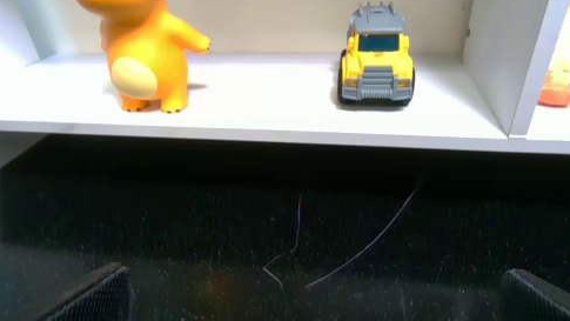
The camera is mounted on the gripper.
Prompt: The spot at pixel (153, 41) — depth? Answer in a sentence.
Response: From where the picture was taken, the spot at pixel (153, 41) is about 0.314 metres away.

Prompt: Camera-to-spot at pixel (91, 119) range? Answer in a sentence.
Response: The photo places the spot at pixel (91, 119) at a depth of 0.340 metres.

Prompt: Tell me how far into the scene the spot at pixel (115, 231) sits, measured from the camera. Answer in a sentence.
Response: The spot at pixel (115, 231) is at a depth of 0.357 metres.

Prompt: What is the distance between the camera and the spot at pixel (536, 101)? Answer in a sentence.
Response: The spot at pixel (536, 101) is at a depth of 0.263 metres.

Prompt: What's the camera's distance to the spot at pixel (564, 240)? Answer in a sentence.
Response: From the viewpoint of this photo, the spot at pixel (564, 240) is 0.314 metres away.

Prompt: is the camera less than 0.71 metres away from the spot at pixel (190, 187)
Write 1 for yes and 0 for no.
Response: 1

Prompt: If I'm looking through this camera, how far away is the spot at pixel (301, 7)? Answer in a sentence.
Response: Looking through the camera, the spot at pixel (301, 7) is about 0.444 metres away.

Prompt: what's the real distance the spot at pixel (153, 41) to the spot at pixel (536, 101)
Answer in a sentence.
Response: Between the spot at pixel (153, 41) and the spot at pixel (536, 101), the distance is 0.292 metres.

